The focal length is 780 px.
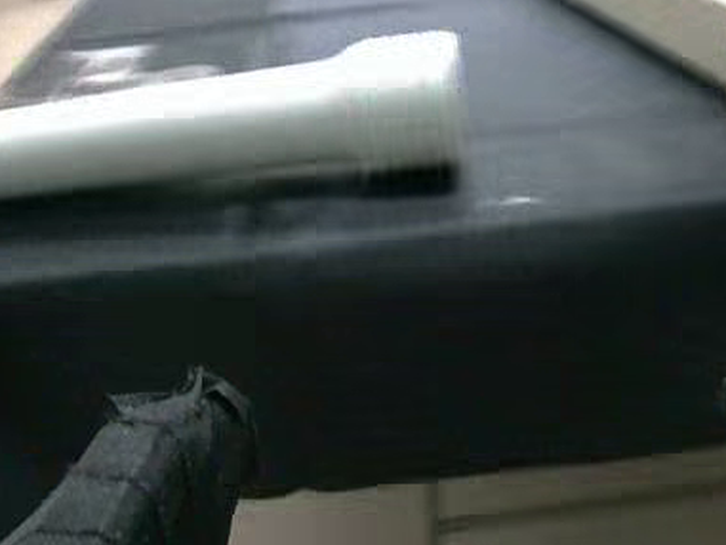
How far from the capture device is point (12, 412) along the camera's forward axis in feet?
0.814

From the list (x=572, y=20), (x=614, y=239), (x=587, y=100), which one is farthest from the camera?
(x=572, y=20)

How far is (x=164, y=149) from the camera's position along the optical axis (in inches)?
9.72

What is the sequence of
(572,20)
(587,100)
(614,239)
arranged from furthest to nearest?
1. (572,20)
2. (587,100)
3. (614,239)

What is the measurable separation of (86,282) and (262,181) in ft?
0.209

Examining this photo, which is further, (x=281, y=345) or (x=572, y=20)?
(x=572, y=20)

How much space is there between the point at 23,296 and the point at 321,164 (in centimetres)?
9.7

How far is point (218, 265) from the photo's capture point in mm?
223

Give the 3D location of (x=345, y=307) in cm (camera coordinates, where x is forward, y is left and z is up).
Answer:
(22.7, 0.5, -1.1)

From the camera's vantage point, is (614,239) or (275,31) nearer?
(614,239)

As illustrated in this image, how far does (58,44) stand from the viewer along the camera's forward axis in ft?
1.431

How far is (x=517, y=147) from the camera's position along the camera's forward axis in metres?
0.259

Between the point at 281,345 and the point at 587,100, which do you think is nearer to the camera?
the point at 281,345

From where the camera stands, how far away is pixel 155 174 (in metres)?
0.253

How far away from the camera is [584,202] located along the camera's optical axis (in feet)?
0.732

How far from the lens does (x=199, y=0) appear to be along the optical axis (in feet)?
1.609

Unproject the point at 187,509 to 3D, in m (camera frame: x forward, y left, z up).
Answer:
(0.081, 0.018, -0.025)

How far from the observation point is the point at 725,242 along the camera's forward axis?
0.215 m

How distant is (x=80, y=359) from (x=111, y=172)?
2.32 inches

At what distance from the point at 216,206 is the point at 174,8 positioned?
0.279 meters

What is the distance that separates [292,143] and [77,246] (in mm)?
71

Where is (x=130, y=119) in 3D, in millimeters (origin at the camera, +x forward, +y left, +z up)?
(247, 70, 46)

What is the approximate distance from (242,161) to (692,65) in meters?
0.171
